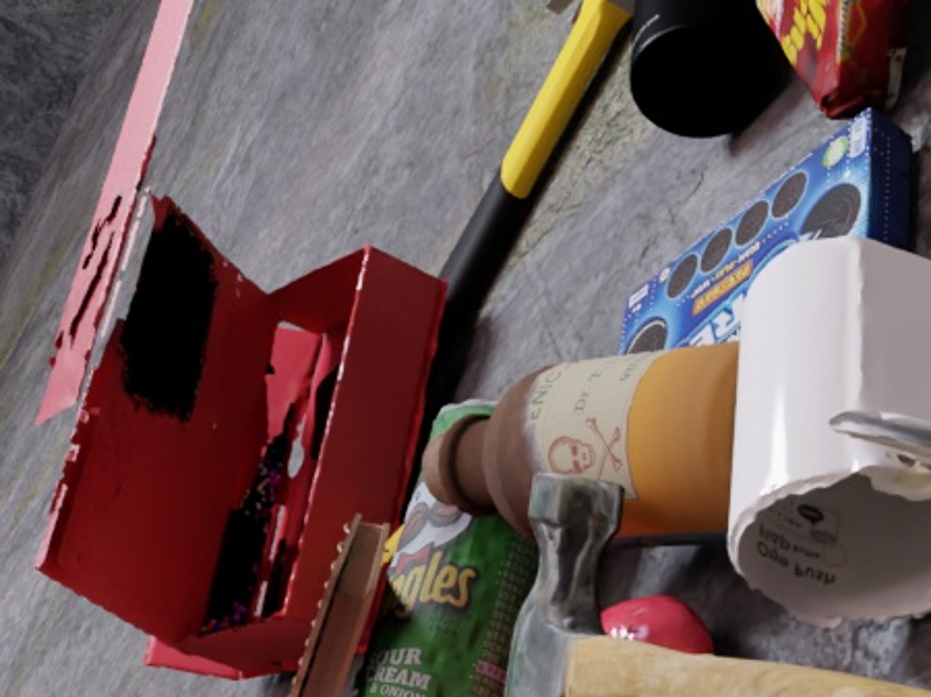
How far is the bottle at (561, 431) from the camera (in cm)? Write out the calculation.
Endpoints: (423, 455), (734, 441)
Real span ≈ 11.0 cm
Span in pixels = √((734 - 423)² + (455 - 441)²) = 311 px
Focal length ≈ 1900 px
Distance from the camera = focal length · real span / span in pixels = 1900 · 11.0 / 311 = 67.2 cm
